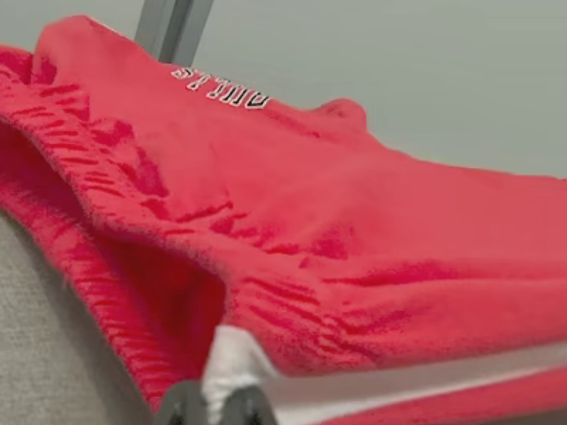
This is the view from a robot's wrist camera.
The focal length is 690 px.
Q1. How far is the spot at (149, 290) from me, looking through this camera? Use centimeters.
A1. 16.6 cm

Q2. How far away does the spot at (485, 364) sit from the point where this was shot? Use centimeters.
A2. 16.7 cm

Q3. Distance, the spot at (521, 387) to the spot at (485, 364)? Use centimeters.
A3. 1.4 cm

Q4. What's the range from the camera to the spot at (508, 146)? Use centimeters.
A4. 95.3 cm

